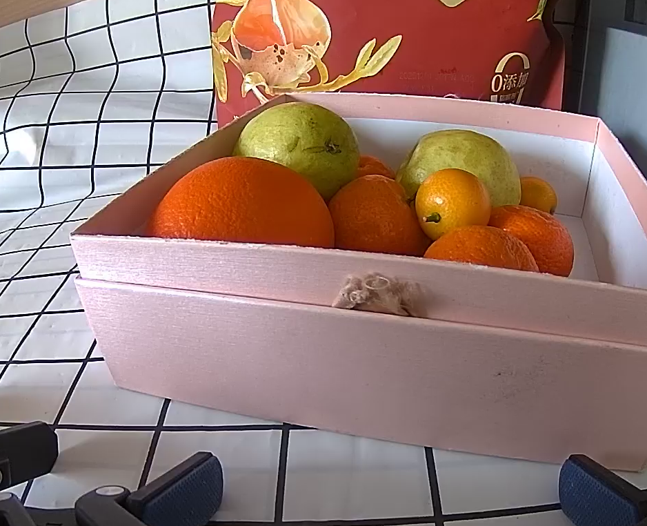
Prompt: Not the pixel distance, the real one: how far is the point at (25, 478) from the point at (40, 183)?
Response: 0.306 m

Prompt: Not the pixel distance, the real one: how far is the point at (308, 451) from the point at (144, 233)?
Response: 0.100 m

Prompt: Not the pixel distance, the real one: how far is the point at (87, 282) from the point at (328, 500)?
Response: 0.106 m

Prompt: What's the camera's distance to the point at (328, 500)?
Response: 0.141 m

